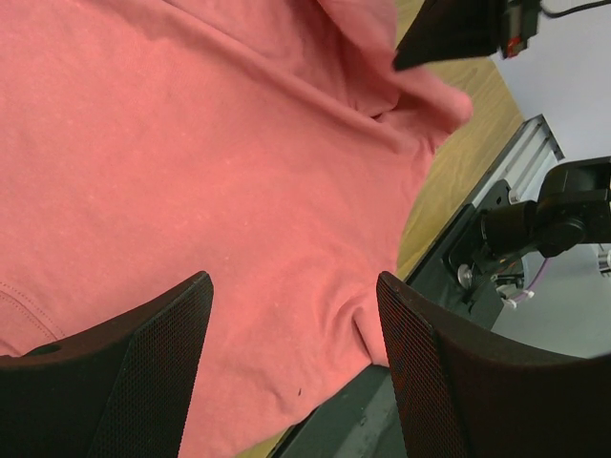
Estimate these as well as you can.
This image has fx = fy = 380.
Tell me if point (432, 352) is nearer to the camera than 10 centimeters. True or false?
true

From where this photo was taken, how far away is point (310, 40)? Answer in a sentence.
I'd say 38.4 centimeters.

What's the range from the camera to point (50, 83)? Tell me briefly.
Close to 24.3 centimeters.

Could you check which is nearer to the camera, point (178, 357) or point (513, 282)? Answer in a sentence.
Pretty sure it's point (178, 357).

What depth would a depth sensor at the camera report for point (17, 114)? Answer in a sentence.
It's 23.0 centimeters away.

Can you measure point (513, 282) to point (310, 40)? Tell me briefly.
Just about 40.0 centimeters.

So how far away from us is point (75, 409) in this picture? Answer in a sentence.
Its depth is about 6.5 centimeters.

